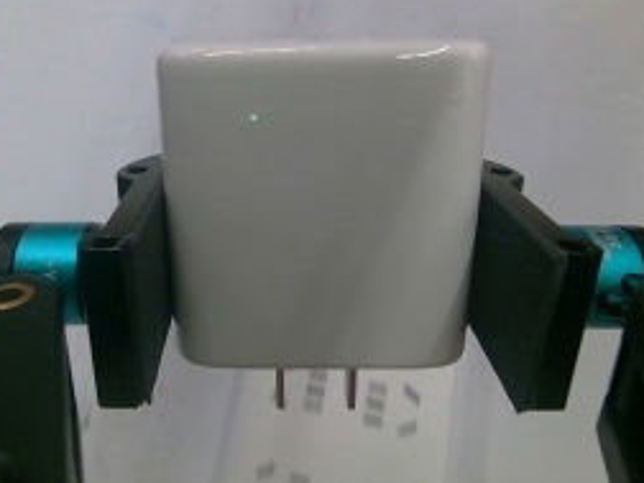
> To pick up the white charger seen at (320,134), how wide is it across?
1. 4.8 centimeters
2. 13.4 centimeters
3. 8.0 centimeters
1
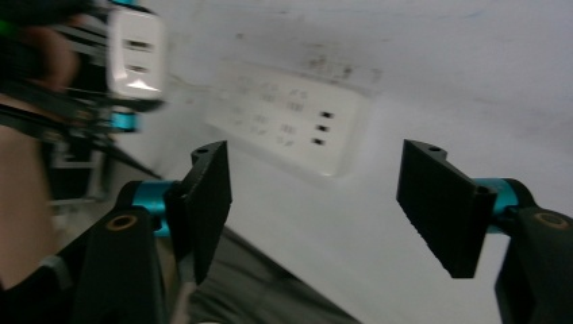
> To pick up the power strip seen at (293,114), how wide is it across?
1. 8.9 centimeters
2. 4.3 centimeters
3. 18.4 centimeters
1
